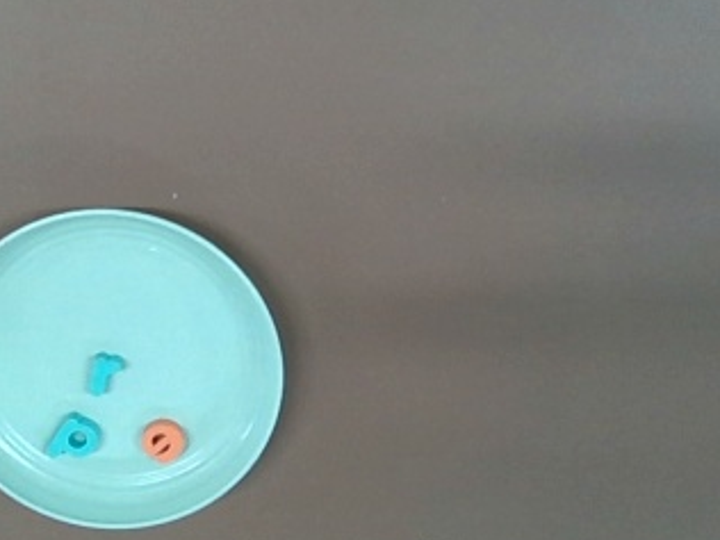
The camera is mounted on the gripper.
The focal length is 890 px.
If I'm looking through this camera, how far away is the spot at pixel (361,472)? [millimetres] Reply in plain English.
The spot at pixel (361,472) lies at roughly 547 millimetres from the camera.
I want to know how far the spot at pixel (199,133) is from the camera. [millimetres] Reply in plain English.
The range from the camera to the spot at pixel (199,133) is 472 millimetres.
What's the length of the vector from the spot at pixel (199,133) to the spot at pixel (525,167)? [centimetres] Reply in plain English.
Measured in 3D, the distance from the spot at pixel (199,133) to the spot at pixel (525,167) is 17.9 centimetres.
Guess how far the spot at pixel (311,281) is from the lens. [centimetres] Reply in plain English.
The camera is separated from the spot at pixel (311,281) by 50.6 centimetres.
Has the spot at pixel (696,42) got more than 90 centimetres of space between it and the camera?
No.
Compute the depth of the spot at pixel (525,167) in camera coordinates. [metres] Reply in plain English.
The camera is separated from the spot at pixel (525,167) by 0.500 metres.
